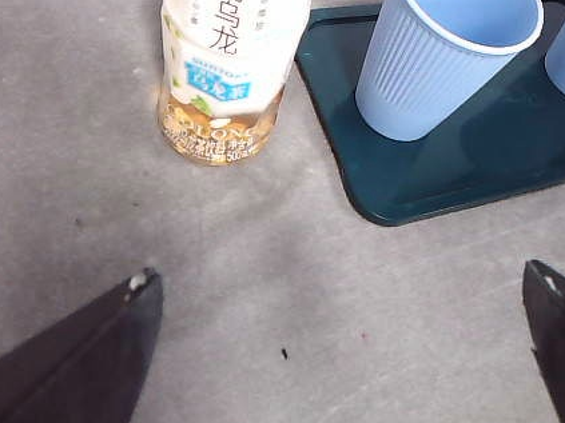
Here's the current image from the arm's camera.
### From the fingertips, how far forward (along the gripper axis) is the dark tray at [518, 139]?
11.6 inches

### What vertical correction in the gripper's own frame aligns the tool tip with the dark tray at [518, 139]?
3.2 inches down

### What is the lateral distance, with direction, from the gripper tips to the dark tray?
4.8 inches to the right

